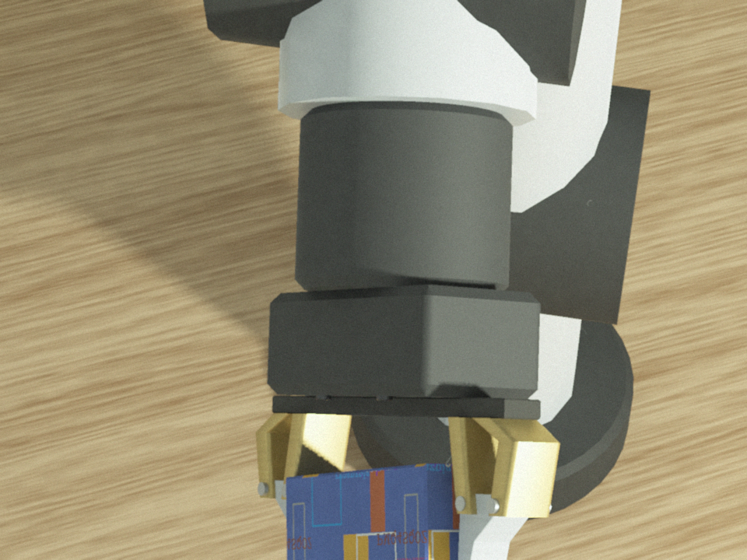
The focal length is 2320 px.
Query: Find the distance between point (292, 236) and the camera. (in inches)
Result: 49.0 inches
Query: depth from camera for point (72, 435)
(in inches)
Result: 45.6 inches
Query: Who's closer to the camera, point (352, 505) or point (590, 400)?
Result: Point (352, 505)
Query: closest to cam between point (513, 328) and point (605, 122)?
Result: Point (513, 328)
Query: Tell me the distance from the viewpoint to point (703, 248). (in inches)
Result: 48.9 inches
